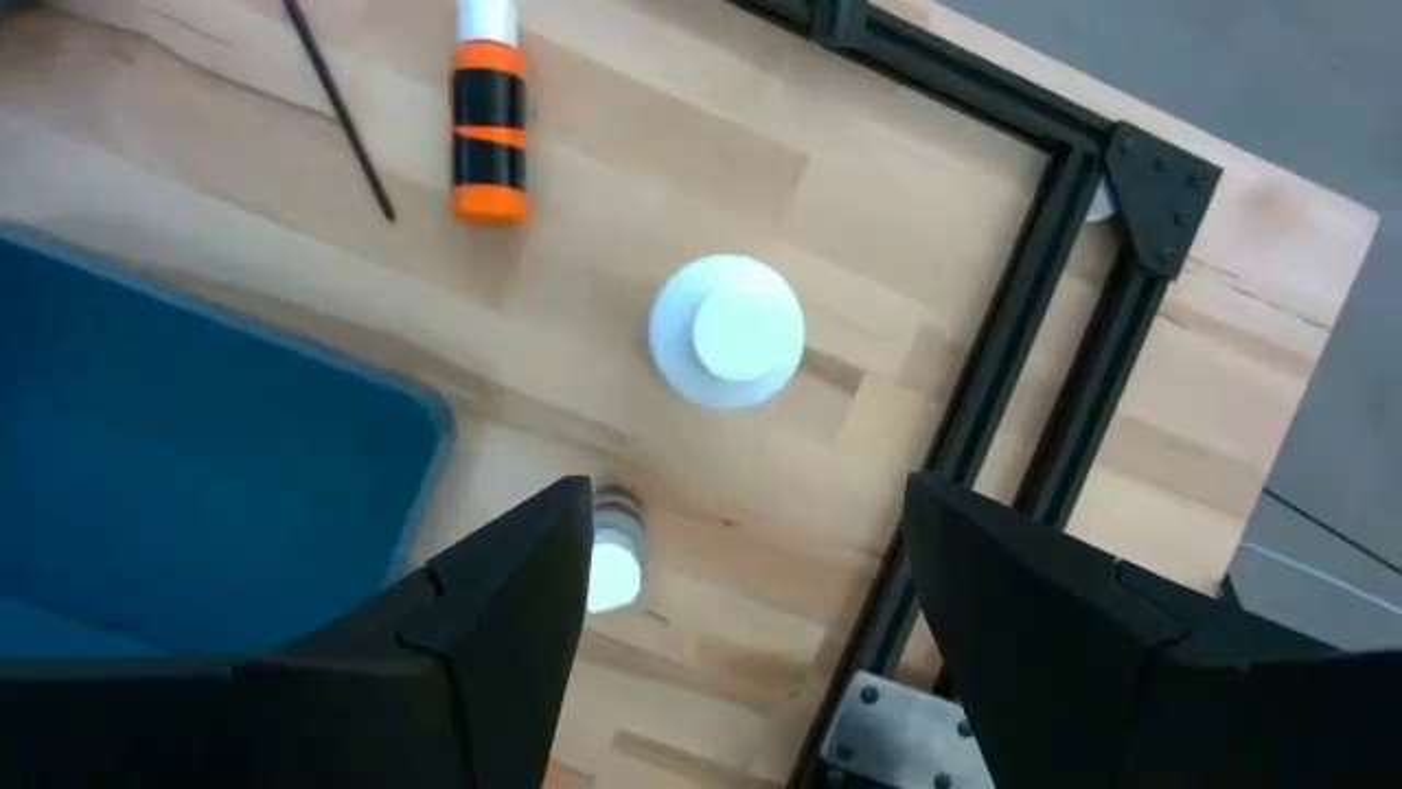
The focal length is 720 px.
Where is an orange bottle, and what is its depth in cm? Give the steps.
Pixel: (489, 66)
Opposite edges: (454, 111), (524, 111)
Span in pixels = 524 − 454 = 70 px
Actual span ≈ 3.0 cm
Depth = focal length × actual span / span in pixels = 720 × 3.0 / 70 = 30.9 cm
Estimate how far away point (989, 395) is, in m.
0.355
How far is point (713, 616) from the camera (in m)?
0.368
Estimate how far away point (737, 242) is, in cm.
35.6
